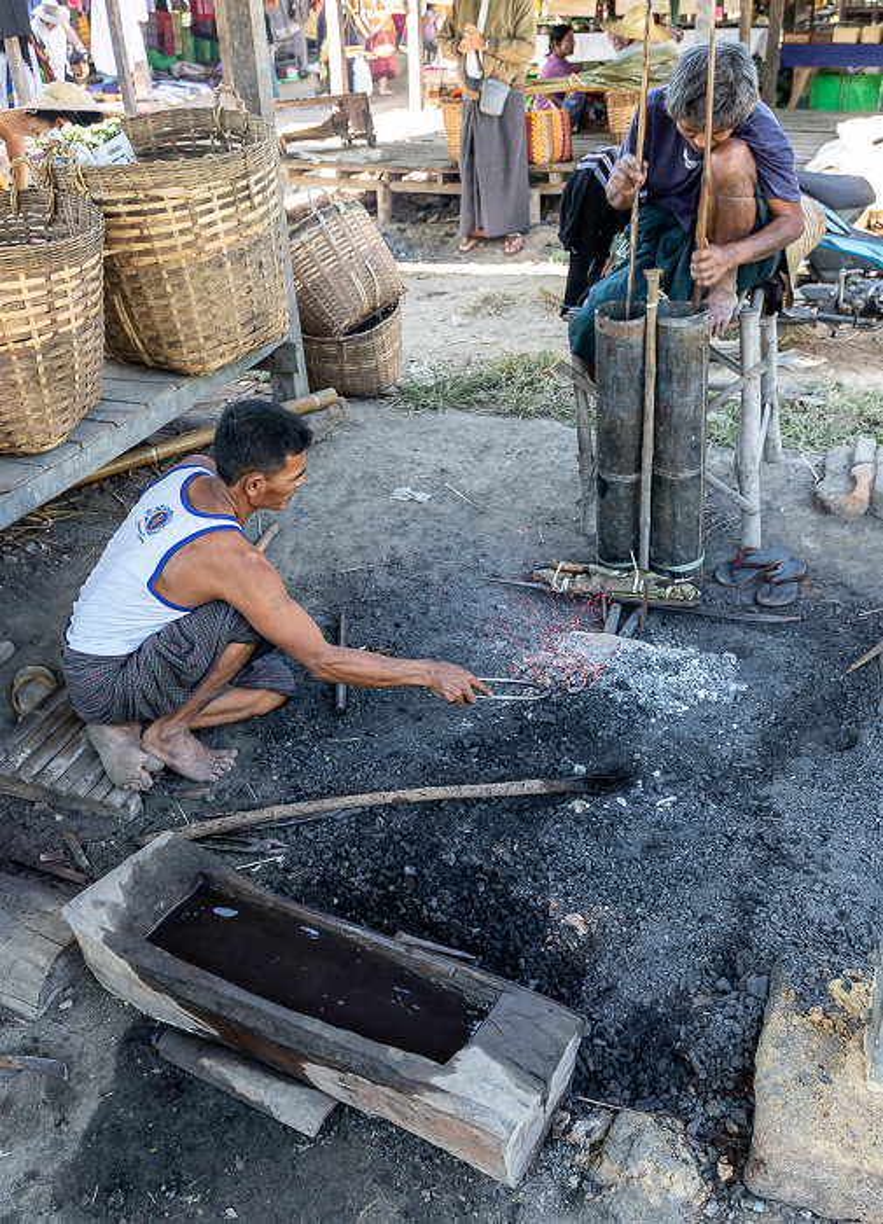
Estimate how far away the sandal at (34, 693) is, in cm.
366.8
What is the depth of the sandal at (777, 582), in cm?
408.0
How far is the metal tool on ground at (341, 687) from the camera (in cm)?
366.1
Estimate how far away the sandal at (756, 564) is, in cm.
423.0
